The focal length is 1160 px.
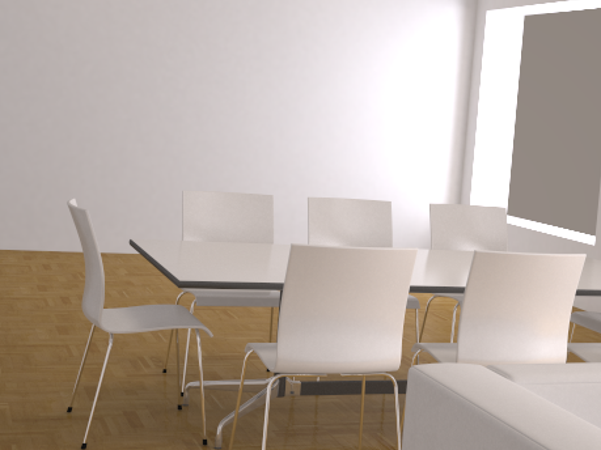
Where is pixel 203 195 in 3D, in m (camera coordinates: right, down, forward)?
(-0.49, -0.15, 6.03)

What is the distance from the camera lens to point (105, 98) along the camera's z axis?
10162 mm

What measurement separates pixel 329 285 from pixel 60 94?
6439mm

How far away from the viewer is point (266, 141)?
1060 centimetres

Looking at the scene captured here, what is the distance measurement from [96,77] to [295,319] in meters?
6.42

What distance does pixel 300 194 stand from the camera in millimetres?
10754

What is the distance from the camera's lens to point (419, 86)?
11.0 meters

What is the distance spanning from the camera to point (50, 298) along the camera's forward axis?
7.91m

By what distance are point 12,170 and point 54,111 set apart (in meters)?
0.60

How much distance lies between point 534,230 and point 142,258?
132 inches

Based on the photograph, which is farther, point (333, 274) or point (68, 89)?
point (68, 89)

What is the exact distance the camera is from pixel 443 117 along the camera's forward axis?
436 inches

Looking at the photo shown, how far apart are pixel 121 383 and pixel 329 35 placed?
5615 millimetres

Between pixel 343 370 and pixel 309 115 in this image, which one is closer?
pixel 343 370

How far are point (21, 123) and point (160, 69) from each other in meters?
1.24

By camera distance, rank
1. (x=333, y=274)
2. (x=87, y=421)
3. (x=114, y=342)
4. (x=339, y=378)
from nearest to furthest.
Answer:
1. (x=333, y=274)
2. (x=87, y=421)
3. (x=339, y=378)
4. (x=114, y=342)

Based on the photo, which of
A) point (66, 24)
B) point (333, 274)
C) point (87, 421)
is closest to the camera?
point (333, 274)

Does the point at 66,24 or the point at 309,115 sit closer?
the point at 66,24

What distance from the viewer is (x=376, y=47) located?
10.8m

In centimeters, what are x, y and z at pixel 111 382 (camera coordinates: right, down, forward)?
(-90, 76, 576)

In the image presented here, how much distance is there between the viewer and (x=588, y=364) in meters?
2.67

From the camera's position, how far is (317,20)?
10601 millimetres

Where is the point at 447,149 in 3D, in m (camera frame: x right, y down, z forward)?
(1.41, -0.73, 11.11)
